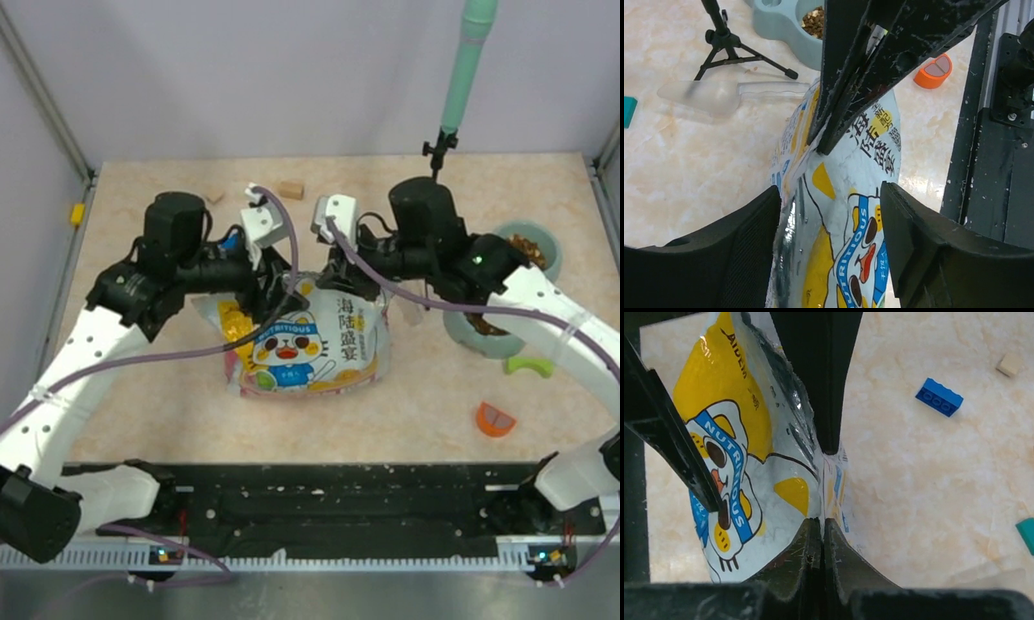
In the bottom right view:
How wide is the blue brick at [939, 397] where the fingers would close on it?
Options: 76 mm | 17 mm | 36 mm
36 mm
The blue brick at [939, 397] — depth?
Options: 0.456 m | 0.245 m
0.456 m
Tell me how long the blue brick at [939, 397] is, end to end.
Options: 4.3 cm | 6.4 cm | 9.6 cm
6.4 cm
